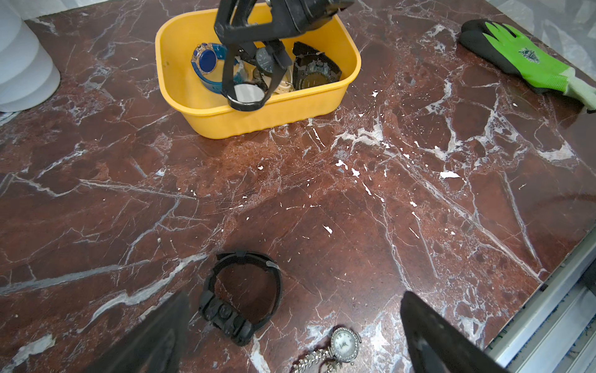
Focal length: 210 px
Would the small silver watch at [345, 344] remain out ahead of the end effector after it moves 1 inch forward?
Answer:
Yep
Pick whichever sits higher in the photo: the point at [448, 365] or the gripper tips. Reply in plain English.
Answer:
In the photo, the gripper tips appear higher than the point at [448, 365].
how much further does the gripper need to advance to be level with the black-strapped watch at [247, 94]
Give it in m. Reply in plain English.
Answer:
Looking down the gripper's axis, the fingertips are behind the black-strapped watch at [247, 94] by 0.175 metres.
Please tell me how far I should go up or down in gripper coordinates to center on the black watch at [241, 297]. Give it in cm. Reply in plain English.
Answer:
The up/down offset of the black watch at [241, 297] from the tool axis, in the gripper frame, is 10.8 centimetres down.
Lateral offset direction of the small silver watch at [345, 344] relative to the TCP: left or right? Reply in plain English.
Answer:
To bring the tool in line with the small silver watch at [345, 344], nudge it right.
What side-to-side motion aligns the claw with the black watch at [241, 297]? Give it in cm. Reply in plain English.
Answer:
To be in line with the black watch at [241, 297], the fingertips should slide 5.8 centimetres to the left.
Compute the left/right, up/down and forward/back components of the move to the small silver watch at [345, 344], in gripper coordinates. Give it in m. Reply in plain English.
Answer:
The hand-frame displacement from the fingertips to the small silver watch at [345, 344] is 0.047 metres to the right, 0.130 metres down and 0.052 metres forward.
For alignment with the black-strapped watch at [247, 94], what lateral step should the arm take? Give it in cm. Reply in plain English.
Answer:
The left/right gap between the gripper fingers and the black-strapped watch at [247, 94] measures 5.2 centimetres to the left.
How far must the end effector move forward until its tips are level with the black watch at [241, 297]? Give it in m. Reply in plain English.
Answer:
For the fingertips to be even with the black watch at [241, 297], the arm must advance 0.083 metres.
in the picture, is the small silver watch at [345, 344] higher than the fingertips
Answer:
Nope.
